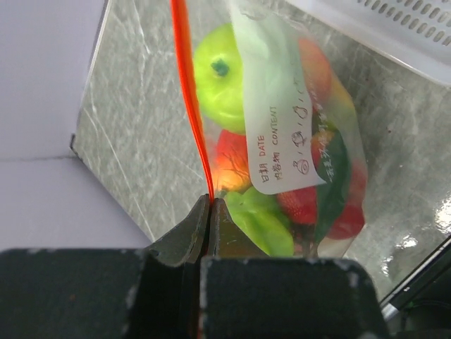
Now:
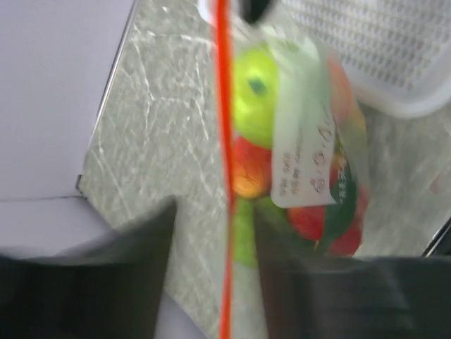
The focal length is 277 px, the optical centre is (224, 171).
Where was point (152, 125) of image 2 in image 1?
[148, 82]
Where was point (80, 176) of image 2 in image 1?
[74, 135]
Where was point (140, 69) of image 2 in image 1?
[134, 16]
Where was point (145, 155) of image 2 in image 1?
[141, 116]
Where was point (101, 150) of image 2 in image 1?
[94, 108]
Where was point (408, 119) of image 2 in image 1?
[448, 86]
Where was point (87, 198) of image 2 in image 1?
[81, 159]
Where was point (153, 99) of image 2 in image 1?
[149, 52]
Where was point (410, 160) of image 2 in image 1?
[444, 136]
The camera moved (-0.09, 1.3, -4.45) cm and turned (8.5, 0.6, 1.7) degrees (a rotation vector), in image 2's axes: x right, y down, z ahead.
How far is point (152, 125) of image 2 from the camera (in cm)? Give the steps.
Match in image 1: (148, 82)
Lens distortion: small
Corrected for the turn = (148, 82) rotated by (-8.5, -0.6, -1.7) degrees = (146, 128)
Parallax in x = 146 - 152 = -6 px, too small to triangulate
Estimated depth ~ 60.1 cm
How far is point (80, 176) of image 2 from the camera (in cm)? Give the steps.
Match in image 1: (74, 135)
Lens distortion: small
Corrected for the turn = (74, 135) rotated by (-8.5, -0.6, -1.7) degrees = (71, 181)
Parallax in x = 71 - 80 = -9 px, too small to triangulate
Estimated depth ~ 77.8 cm
